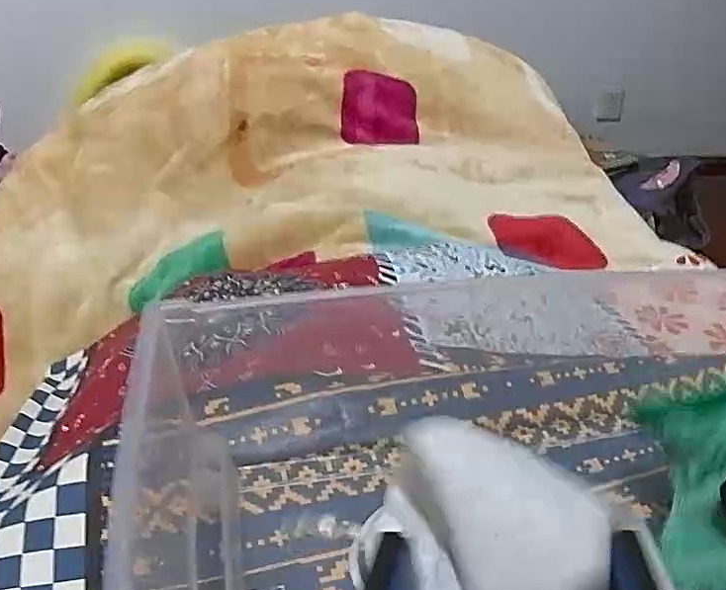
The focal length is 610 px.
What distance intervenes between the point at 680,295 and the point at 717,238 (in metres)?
1.549

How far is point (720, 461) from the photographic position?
16.4 cm

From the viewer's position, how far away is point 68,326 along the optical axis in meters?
0.482

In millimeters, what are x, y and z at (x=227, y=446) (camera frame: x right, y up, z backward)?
(-54, -56, -227)

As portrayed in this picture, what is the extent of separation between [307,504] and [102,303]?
0.353 metres

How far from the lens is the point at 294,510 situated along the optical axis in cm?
21.1

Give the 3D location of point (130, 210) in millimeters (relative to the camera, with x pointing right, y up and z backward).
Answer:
(-227, 87, -557)

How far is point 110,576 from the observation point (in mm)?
108

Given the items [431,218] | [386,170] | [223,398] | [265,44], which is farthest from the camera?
[265,44]

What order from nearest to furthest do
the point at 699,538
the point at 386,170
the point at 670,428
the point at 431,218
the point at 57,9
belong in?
1. the point at 699,538
2. the point at 670,428
3. the point at 431,218
4. the point at 386,170
5. the point at 57,9

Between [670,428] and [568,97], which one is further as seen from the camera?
[568,97]

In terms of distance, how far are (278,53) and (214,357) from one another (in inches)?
19.90

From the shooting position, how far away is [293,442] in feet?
0.771

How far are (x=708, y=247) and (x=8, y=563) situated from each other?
167.1 centimetres

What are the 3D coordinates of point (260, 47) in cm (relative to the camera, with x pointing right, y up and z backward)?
(-12.3, 27.1, -62.8)

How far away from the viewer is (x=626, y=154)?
134.8 centimetres

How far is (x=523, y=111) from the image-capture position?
0.686 meters

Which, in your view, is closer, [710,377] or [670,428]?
[670,428]

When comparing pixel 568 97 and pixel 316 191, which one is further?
pixel 568 97

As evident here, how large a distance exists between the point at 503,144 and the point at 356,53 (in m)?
0.193

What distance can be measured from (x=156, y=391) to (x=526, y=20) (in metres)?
1.540

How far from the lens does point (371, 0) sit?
133.3 centimetres

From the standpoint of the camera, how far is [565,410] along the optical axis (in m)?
0.248
